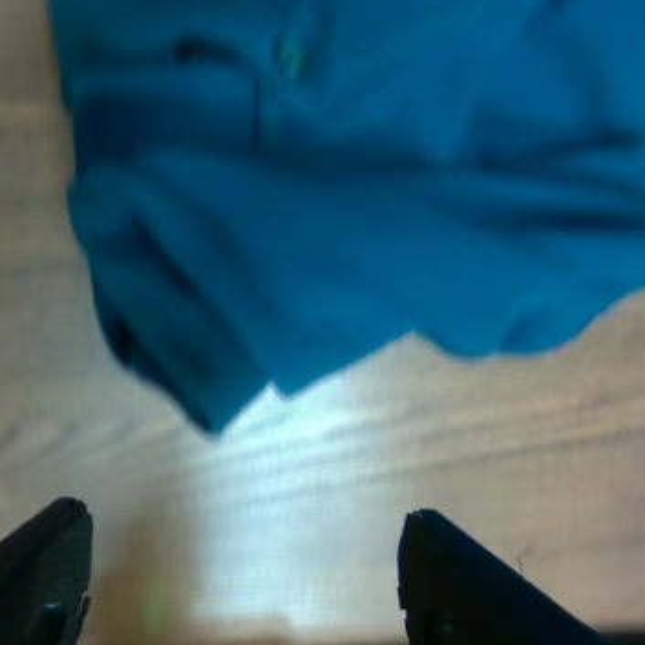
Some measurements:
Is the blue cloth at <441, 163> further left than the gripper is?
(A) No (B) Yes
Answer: (A)
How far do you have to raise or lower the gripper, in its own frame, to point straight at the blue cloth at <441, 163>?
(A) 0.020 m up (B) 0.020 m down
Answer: (A)
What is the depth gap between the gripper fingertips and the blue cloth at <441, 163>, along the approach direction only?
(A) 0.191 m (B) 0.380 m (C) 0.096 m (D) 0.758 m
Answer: (A)
